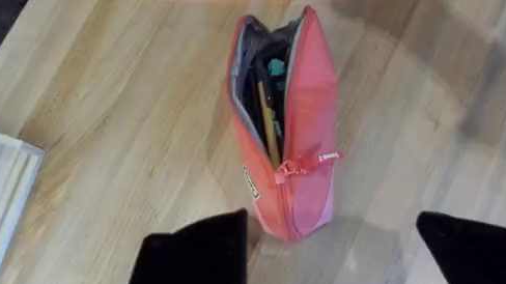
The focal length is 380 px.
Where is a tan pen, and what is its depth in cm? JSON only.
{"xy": [268, 118], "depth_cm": 39.5}
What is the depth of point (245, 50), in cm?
38.7
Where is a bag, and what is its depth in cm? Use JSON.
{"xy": [288, 135], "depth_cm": 34.0}
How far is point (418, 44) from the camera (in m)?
0.435
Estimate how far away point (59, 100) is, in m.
0.463
